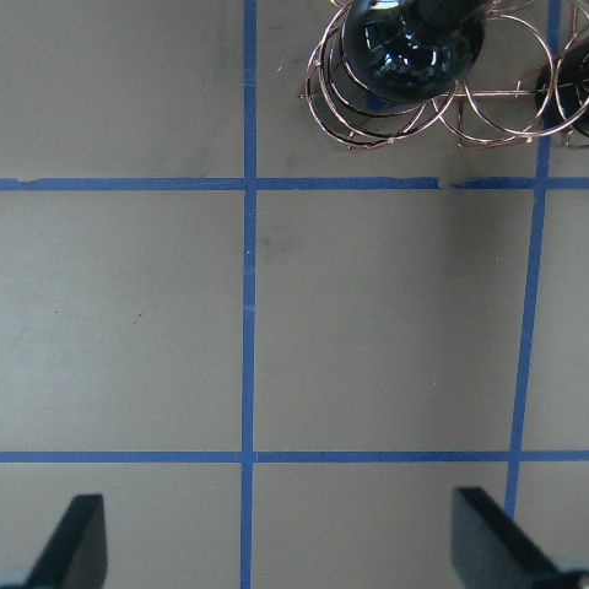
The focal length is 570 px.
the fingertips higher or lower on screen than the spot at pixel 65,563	higher
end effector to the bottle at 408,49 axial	0.13 meters
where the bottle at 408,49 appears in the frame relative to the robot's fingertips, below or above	above
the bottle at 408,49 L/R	right
